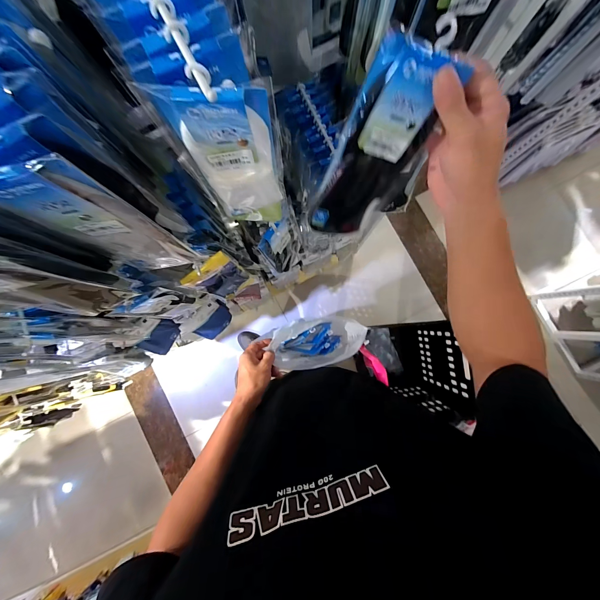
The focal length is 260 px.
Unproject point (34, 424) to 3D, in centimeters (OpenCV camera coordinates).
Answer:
(-130.6, 61.0, 127.0)

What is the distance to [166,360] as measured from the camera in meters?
1.643

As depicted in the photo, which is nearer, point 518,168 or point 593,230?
point 518,168

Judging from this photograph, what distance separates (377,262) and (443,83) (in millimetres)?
1405

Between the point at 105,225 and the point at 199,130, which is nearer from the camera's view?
the point at 199,130

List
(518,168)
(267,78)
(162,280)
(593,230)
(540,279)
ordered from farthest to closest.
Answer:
(593,230), (540,279), (518,168), (162,280), (267,78)

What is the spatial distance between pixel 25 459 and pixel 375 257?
2.661 metres

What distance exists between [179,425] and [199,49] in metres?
1.864

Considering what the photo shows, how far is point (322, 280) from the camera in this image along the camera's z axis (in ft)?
5.293

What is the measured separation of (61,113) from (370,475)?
1.370 feet

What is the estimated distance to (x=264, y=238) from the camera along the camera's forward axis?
46.7 cm

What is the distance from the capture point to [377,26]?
1.118 ft

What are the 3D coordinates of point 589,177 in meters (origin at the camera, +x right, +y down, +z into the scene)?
(1.962, -0.834, 1.753)

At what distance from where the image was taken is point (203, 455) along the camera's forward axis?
417 mm

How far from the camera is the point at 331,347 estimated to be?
2.457ft

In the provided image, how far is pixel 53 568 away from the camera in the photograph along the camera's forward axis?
168.4 centimetres

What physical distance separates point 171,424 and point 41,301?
1.625 m

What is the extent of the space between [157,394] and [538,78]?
7.973 ft

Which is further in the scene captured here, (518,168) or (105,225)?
(518,168)

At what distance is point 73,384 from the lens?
3.819 ft

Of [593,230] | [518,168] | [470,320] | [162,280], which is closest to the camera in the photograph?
[470,320]

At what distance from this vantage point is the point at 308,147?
48.6cm

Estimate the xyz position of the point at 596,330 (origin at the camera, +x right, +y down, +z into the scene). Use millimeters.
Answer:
(1610, 166, 1404)
